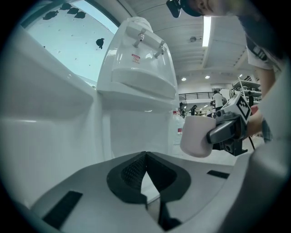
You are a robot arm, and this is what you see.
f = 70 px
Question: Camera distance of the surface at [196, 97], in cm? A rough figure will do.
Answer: 667 centimeters

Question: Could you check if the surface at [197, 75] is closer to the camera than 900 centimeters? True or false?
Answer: true

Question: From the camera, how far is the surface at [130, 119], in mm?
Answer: 206 millimeters

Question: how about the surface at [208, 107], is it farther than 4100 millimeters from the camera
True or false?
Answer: true

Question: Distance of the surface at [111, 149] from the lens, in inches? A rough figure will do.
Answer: 6 inches

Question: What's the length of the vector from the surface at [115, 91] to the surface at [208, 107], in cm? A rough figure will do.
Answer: 953 centimeters

